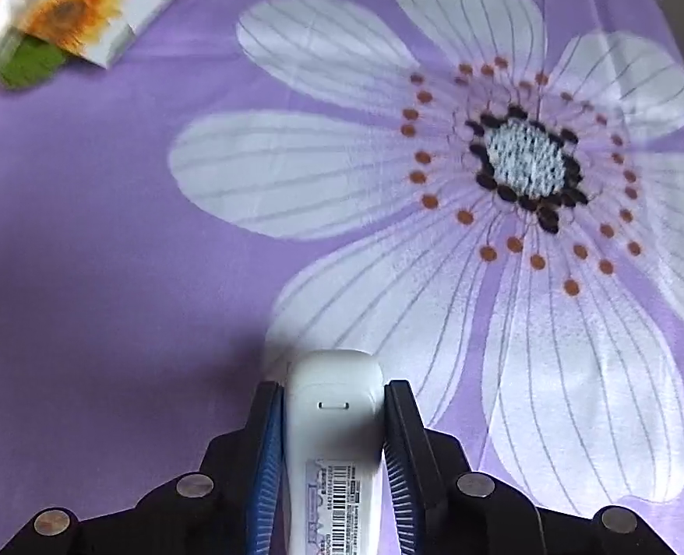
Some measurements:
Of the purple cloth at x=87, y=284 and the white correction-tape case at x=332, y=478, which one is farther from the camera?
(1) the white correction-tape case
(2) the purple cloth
2
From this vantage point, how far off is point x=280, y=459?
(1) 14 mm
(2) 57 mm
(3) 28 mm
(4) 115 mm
4
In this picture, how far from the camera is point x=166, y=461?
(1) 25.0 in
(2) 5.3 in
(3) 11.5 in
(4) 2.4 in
2
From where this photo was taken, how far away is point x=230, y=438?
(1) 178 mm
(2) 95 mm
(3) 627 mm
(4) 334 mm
2
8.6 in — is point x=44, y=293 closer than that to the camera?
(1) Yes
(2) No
1
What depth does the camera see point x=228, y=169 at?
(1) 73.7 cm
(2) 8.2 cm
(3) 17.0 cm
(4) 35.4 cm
3
